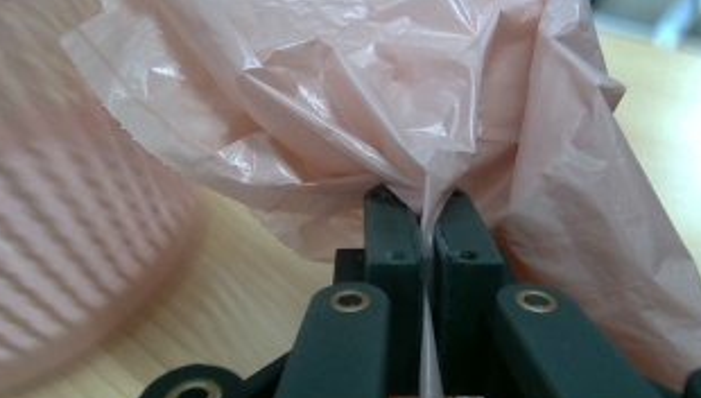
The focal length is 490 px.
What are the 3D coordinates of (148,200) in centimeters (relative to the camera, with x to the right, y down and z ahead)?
(-9.0, 0.0, 22.3)

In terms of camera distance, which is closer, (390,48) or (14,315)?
(390,48)

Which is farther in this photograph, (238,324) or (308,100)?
(238,324)

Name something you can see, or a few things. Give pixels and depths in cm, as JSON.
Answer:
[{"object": "bag", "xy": [390, 59], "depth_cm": 12.0}]

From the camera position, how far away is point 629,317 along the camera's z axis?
3.92 inches

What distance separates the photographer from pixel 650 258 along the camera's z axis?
9.6 centimetres

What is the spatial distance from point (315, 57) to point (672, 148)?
251 mm

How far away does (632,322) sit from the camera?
9.9 centimetres

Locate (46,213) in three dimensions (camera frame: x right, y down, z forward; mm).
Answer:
(-109, 5, 180)

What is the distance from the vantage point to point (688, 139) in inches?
10.97

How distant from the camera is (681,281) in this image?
95 millimetres

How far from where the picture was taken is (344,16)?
5.10 inches

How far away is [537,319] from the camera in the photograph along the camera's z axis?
0.07 meters

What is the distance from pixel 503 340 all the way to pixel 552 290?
0.039 ft

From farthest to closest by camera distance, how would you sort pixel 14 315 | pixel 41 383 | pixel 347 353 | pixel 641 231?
pixel 41 383 > pixel 14 315 > pixel 641 231 > pixel 347 353

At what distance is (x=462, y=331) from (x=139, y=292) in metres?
0.20

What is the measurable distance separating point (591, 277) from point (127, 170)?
0.18 meters

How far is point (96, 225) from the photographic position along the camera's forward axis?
0.20 m
